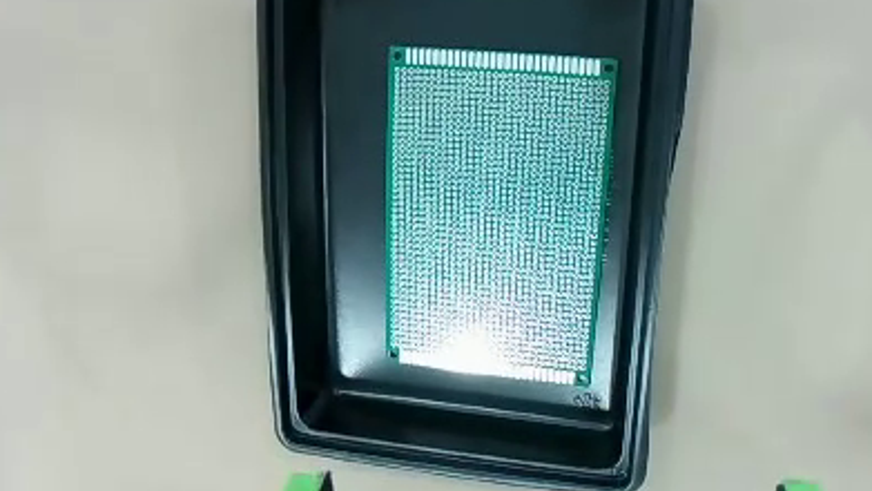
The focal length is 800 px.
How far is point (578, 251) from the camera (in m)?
0.280
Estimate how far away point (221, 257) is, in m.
0.306
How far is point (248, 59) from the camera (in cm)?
27.9
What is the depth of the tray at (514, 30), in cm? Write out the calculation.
True size ~ 13.3 cm
Edges: (264, 198), (663, 209)
Size in pixels = sqrt((663 - 264)**2 + (209 - 198)**2) = 399 px
Depth = focal length * true size / size in pixels = 800 * 13.3 / 399 = 26.7 cm
